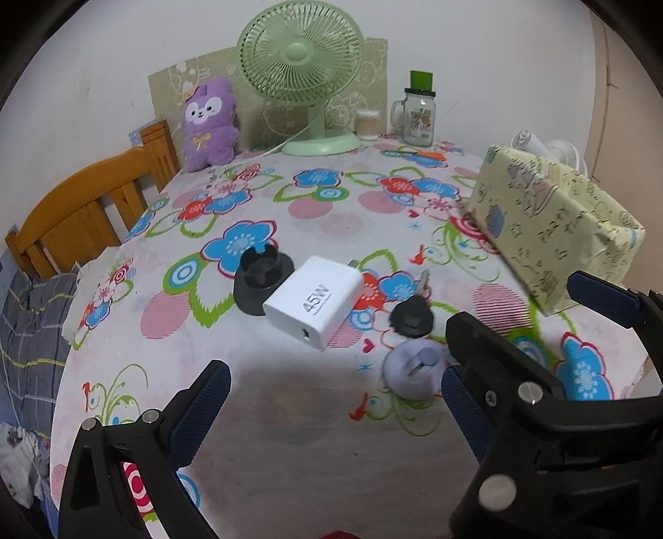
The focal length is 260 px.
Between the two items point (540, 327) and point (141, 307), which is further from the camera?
point (141, 307)

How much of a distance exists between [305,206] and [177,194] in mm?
276

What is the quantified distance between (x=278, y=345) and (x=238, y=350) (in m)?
0.029

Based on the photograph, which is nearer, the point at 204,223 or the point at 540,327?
the point at 540,327

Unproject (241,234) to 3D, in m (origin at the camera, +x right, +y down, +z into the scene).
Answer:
(-0.102, -0.060, 0.263)

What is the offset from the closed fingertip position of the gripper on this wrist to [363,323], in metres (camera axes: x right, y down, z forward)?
(0.021, -0.011, 0.048)

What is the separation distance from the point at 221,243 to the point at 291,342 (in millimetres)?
152

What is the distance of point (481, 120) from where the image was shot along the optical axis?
57.5cm

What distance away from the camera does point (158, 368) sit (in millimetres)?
153

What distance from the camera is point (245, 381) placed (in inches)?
5.89

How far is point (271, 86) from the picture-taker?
322 mm

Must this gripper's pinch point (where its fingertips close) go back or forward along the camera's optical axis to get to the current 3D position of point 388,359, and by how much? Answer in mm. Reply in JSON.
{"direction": "forward", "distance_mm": 24}

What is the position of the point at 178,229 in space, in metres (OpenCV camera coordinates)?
(-0.208, -0.080, 0.288)

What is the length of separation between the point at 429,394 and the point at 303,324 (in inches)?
3.44

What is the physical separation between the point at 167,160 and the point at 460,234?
0.649 m

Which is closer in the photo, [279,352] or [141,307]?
[279,352]

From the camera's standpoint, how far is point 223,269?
0.224 m

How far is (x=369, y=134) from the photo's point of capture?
52.1cm

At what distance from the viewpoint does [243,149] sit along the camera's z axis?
54.6cm

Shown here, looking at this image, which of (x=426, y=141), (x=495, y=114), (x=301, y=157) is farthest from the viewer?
(x=495, y=114)

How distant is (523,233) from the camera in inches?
7.08

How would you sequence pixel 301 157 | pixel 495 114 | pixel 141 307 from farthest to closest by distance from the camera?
pixel 495 114 → pixel 301 157 → pixel 141 307

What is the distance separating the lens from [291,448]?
0.120 metres

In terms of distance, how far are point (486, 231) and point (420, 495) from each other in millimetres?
253

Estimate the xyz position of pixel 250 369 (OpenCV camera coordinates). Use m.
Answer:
(-0.055, 0.052, 0.155)

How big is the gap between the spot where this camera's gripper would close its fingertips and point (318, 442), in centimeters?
5.1

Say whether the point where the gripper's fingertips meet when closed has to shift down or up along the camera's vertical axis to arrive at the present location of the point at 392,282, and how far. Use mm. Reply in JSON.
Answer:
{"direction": "up", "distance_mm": 40}
